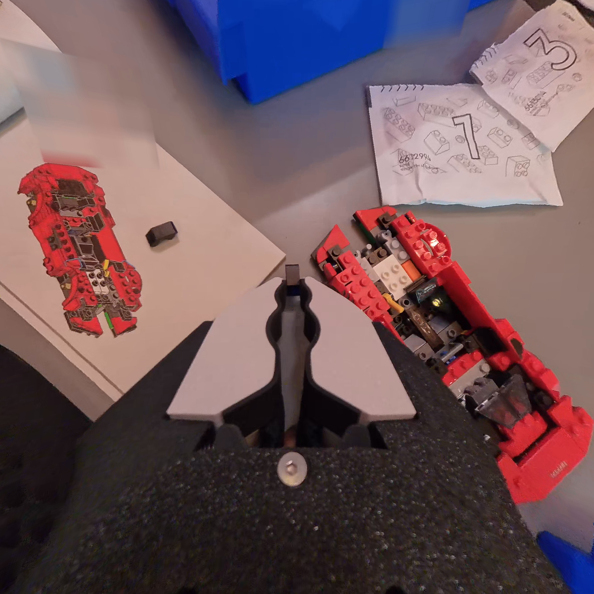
1. Need to know if pixel <236, 194> is further from the camera than pixel <336, 565>. Write 1 for yes and 0 for no.
1
2. Work out how far pixel <269, 319> is from the camera's viewpoint.
9.6cm
3. please estimate depth for pixel <161, 592>
3.6cm
4. Distance of pixel <85, 3> from the lens?
17.3cm
